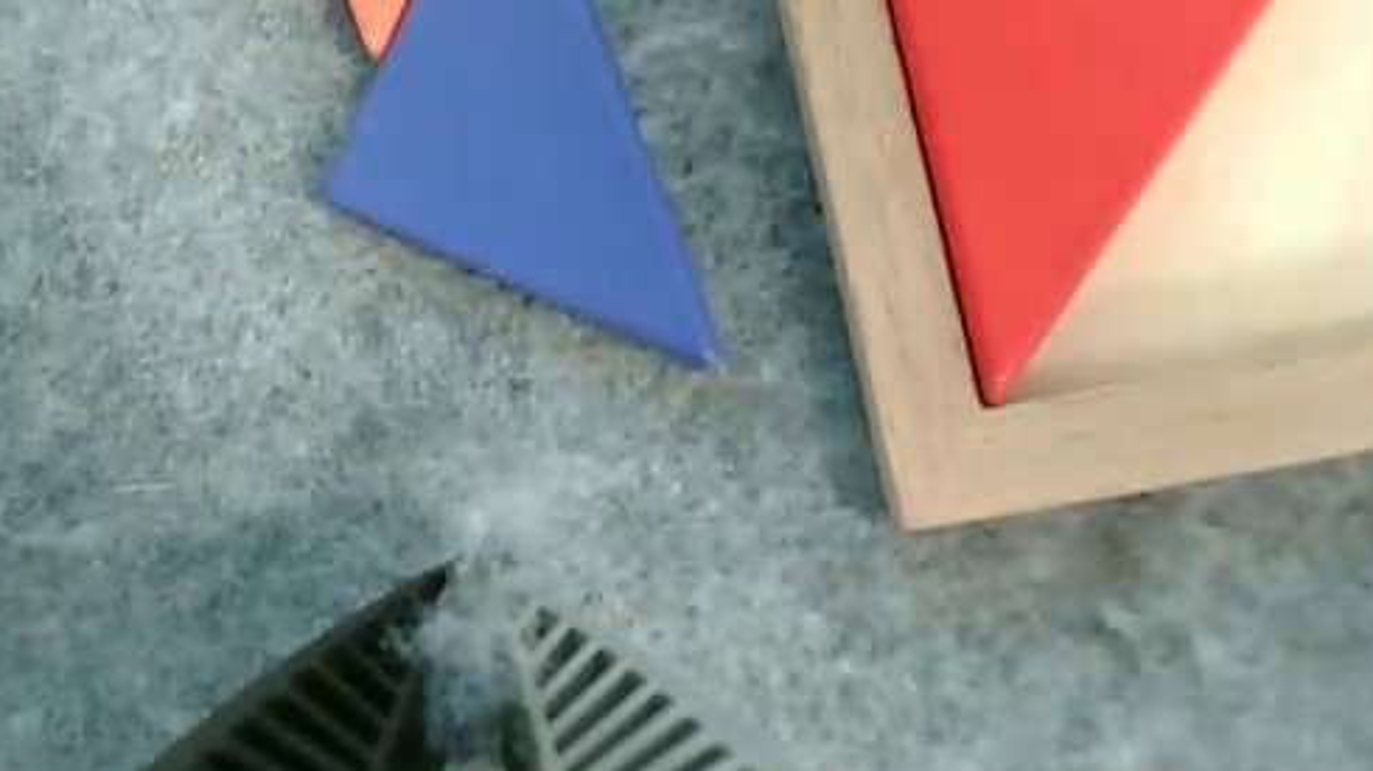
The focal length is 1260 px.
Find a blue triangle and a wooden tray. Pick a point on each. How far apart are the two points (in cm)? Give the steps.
Blue triangle: at (497, 152), depth ≈ 13.3 cm
Wooden tray: at (1195, 396), depth ≈ 12.4 cm
Offset in the image plane ≈ 7.3 cm
Depth offset = 13.3 - 12.4 = 0.9 cm
Total distance = sqrt(offset in the image plane^2 + depth offset^2) = sqrt(7.3^2 + 0.9^2) = 7.4 cm
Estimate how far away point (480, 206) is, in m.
0.13
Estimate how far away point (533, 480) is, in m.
0.14
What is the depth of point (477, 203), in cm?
13.3
